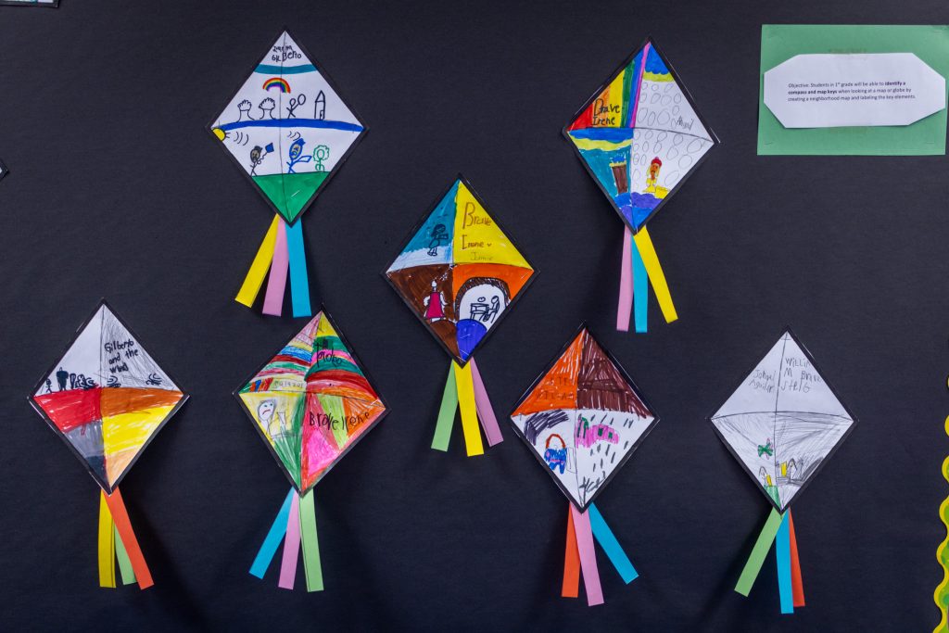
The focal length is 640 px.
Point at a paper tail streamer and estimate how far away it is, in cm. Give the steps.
Location: (639, 282)
Edges: (639, 229), (643, 332)
Size in the image = sqrt((643 - 639)**2 + (332 - 229)**2) = 103 px
Real size ~ 12.5 cm
Depth = focal length * real size / size in the image = 640 * 12.5 / 103 = 77.7 cm
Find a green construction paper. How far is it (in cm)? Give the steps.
Location: (310, 544)
Edges: (306, 493), (315, 590)
Size in the image = sqrt((315 - 306)**2 + (590 - 493)**2) = 97 px
Real size ~ 11.8 cm
Depth = focal length * real size / size in the image = 640 * 11.8 / 97 = 77.9 cm
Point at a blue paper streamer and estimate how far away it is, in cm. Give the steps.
Location: (784, 565)
Edges: (784, 513), (787, 612)
Size in the image = sqrt((787 - 784)**2 + (612 - 513)**2) = 99 px
Real size ~ 12.1 cm
Depth = focal length * real size / size in the image = 640 * 12.1 / 99 = 78.2 cm
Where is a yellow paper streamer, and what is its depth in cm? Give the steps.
Location: (107, 546)
Edges: (104, 492), (108, 586)
Size in the image = sqrt((108 - 104)**2 + (586 - 492)**2) = 94 px
Real size ~ 11.5 cm
Depth = focal length * real size / size in the image = 640 * 11.5 / 94 = 78.3 cm
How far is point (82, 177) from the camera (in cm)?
78.6
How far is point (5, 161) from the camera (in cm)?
78.7
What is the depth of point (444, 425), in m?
0.778
